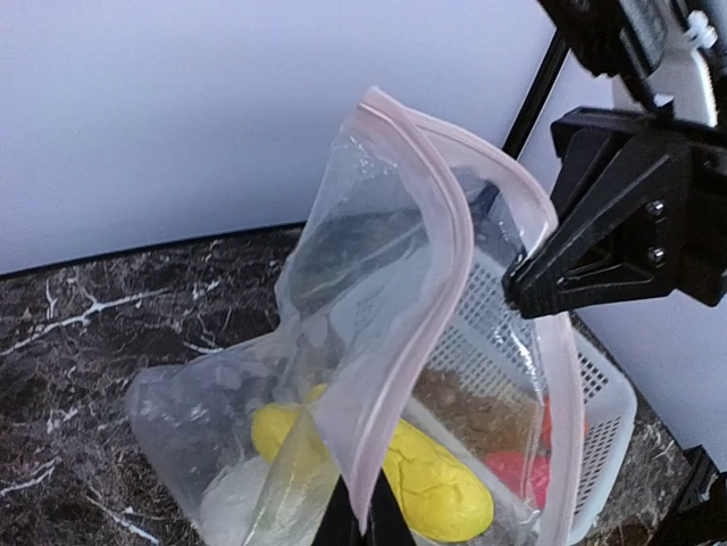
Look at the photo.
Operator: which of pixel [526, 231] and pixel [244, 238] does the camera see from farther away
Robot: pixel [244, 238]
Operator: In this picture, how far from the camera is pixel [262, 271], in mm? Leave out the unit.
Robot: 541
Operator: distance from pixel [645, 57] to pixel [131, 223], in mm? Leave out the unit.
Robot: 589
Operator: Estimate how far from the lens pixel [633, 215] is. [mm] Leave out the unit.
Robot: 123
